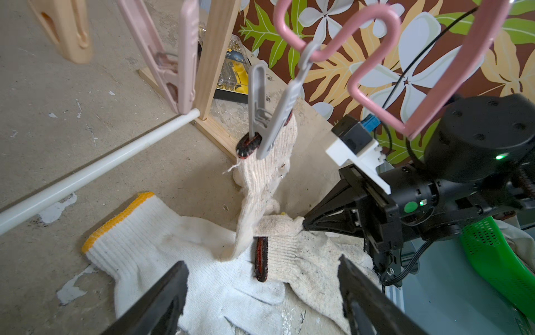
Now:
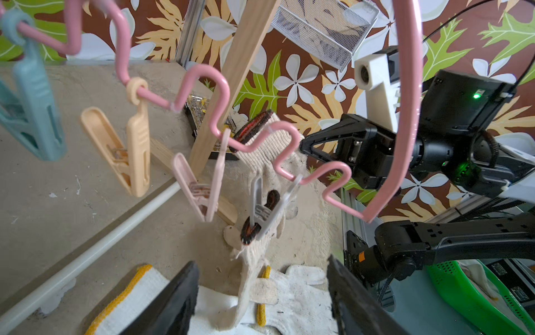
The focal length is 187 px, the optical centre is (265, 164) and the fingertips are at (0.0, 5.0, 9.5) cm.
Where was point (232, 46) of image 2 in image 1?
out of view
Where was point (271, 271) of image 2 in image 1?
[282, 213]
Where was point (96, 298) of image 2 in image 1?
[97, 216]
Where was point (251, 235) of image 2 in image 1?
[249, 146]
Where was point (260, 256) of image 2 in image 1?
[264, 185]
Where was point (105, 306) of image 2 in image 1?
[104, 223]
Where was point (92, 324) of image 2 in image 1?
[90, 237]
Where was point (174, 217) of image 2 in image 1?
[180, 152]
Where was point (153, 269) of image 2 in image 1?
[156, 197]
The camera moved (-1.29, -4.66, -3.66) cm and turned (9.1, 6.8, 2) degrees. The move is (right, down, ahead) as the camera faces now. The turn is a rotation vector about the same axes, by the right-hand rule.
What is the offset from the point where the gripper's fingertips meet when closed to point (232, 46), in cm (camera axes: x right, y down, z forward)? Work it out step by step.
In image 1: out of view, so can't triangulate
Estimated depth: about 20.7 cm
Right of the camera: about -3.6 cm
Down from the camera: about -12.2 cm
Offset = (right, down, depth) - fingertips = (-3.6, -12.2, 20.7) - (0.0, 5.0, 9.5) = (-3.6, -17.2, 11.2) cm
Between the fingers? no
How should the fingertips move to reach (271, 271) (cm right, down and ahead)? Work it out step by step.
In image 1: (282, 213)
Lens distortion: small, but non-square pixels can throw off triangulation
Estimated depth: about 29.8 cm
Right of the camera: about 1.0 cm
Down from the camera: about 15.9 cm
Offset = (right, down, depth) - fingertips = (1.0, 15.9, 29.8) - (0.0, 5.0, 9.5) = (1.0, 10.9, 20.3) cm
Between the fingers? no
